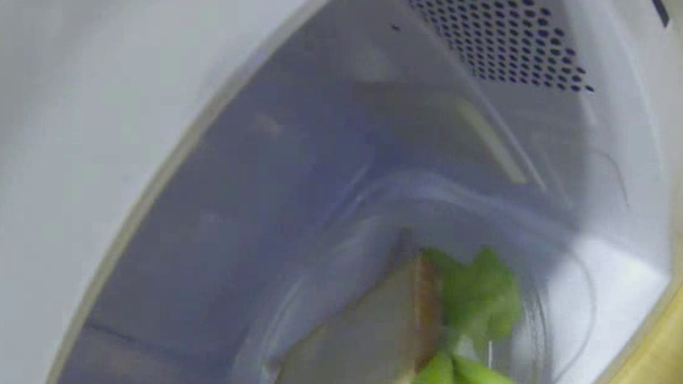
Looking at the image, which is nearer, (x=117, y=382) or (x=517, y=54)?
(x=517, y=54)

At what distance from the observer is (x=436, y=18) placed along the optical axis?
11.4cm

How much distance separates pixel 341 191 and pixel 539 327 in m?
0.197

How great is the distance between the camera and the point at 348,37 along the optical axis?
0.551ft

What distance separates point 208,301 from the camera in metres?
0.275

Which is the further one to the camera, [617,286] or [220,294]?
[220,294]

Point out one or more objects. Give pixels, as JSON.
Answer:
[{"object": "open microwave oven", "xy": [67, 113]}, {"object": "glass turntable", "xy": [568, 308]}]

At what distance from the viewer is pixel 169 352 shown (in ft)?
0.839

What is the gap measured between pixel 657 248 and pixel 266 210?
25.0 cm

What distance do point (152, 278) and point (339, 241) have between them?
14.2 cm

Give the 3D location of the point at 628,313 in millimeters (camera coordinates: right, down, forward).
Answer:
(133, 53, 136)

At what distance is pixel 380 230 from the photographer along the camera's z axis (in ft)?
0.906

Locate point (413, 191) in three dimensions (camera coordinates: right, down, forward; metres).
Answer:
(0.052, -0.002, 0.280)

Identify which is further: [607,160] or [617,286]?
[617,286]

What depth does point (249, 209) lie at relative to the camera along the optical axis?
28.1 cm

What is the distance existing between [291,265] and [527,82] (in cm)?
24.3

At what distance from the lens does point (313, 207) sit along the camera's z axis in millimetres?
310

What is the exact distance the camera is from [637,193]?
0.110 meters
